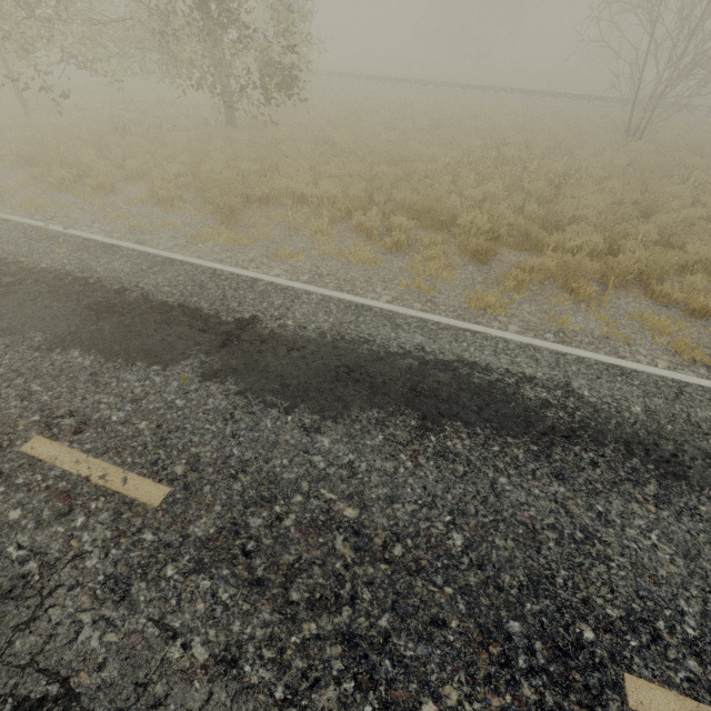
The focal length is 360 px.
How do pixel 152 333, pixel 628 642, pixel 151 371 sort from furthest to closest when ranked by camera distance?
1. pixel 152 333
2. pixel 151 371
3. pixel 628 642

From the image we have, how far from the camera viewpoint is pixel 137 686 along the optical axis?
2131 millimetres

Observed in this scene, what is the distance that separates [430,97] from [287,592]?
2816cm

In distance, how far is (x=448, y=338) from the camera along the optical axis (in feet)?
16.0

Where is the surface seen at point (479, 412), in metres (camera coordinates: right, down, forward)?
(1.34, 0.62, 3.85)

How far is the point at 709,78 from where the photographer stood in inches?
508

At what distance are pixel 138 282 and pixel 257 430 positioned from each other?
3.55 m

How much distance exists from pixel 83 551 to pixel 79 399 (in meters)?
1.66

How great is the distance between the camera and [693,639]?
243 cm

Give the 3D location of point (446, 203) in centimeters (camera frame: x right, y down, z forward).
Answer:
(218, -365, 855)

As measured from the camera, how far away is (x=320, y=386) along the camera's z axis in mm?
4000

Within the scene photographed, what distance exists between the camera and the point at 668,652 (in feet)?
7.78

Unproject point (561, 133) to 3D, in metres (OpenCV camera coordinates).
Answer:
(8.80, -9.46, 15.18)

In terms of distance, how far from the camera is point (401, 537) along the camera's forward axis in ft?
9.27

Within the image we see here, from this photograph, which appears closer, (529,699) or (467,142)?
(529,699)

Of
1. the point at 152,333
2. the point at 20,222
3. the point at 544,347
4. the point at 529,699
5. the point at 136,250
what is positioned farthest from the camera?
the point at 20,222

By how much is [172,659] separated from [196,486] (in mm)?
1156

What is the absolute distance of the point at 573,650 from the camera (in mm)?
2352

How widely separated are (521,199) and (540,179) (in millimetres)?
1050

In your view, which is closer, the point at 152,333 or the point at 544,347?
the point at 152,333

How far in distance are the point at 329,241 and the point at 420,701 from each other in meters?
6.86

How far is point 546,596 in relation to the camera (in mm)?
2578

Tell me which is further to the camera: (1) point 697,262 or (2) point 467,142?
(2) point 467,142
